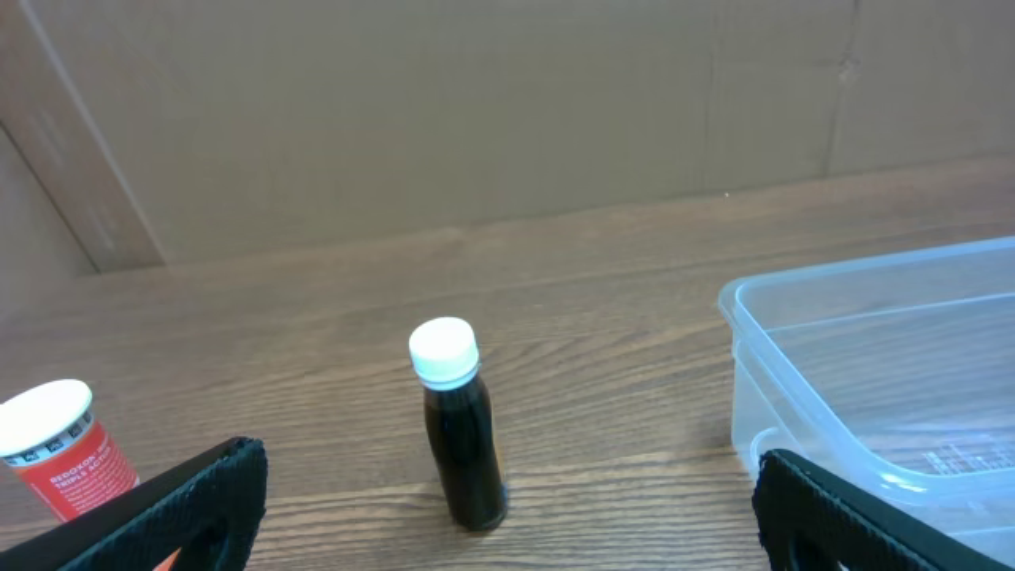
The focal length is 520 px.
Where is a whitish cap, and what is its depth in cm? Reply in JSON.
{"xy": [441, 341], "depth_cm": 23.1}
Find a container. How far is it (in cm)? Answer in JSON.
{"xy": [876, 335], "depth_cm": 28.6}
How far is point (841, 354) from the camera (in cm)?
29.1
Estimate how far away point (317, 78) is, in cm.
53.5
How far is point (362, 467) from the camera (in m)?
0.32
